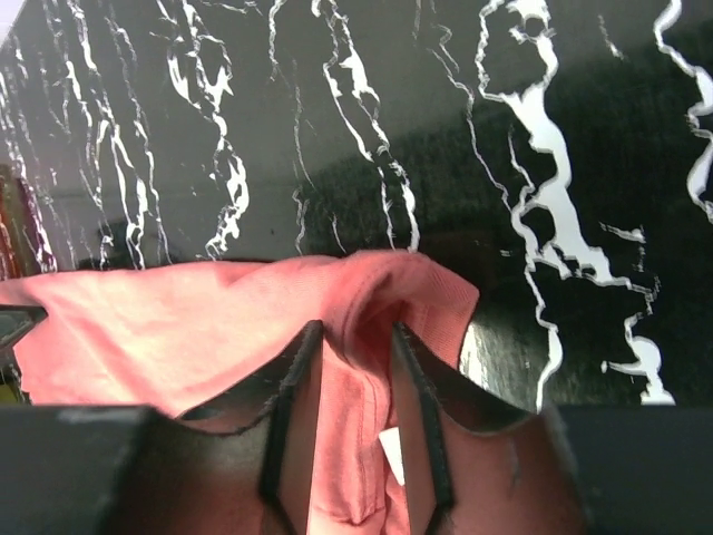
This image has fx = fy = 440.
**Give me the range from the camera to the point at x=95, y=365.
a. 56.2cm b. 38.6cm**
b

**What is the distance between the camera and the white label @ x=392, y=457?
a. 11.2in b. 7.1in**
b

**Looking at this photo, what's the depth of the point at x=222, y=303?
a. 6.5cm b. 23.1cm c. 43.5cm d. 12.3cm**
b

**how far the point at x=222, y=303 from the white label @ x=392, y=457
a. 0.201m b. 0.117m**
b

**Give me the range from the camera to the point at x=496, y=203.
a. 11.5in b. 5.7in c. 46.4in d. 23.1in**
b

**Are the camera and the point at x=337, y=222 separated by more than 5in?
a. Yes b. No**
a

